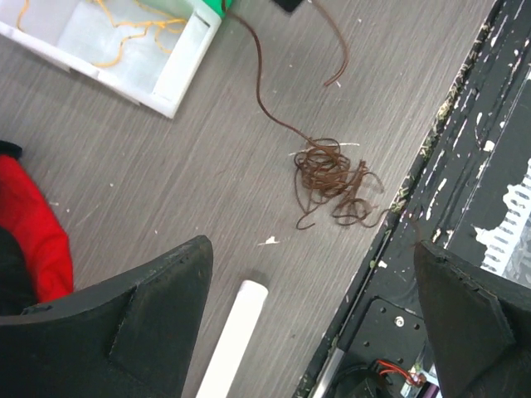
- Would the red garment near 21,211 remain out ahead of the end effector after it moves 15 inches forward?
- no
- Please report the left/right offset of the white bin near 67,33 from the gripper. I need it in inches.
- It comes to 11.1 inches left.
- So is the red garment near 21,211 left of the fingers, or right of them?
- I'd say left.
